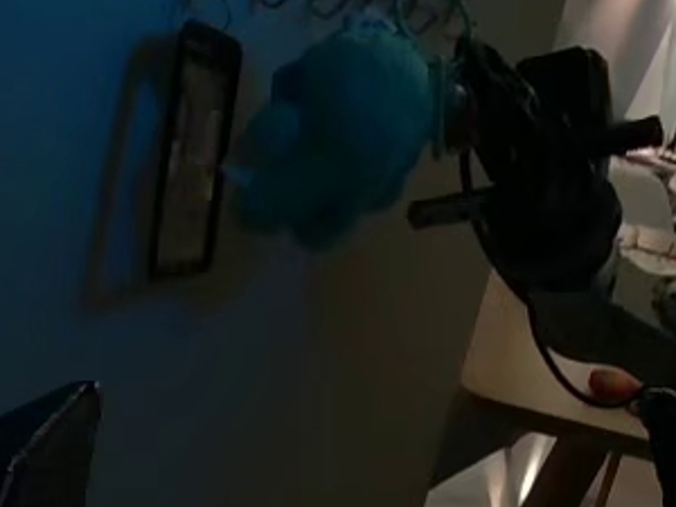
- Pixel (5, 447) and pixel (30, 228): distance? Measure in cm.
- 29.1 centimetres
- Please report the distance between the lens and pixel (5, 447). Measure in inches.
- 3.3 inches
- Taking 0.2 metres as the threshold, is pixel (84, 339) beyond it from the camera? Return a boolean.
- true
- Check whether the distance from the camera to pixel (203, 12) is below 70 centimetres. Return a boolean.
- true
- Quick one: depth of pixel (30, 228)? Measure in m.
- 0.359 metres
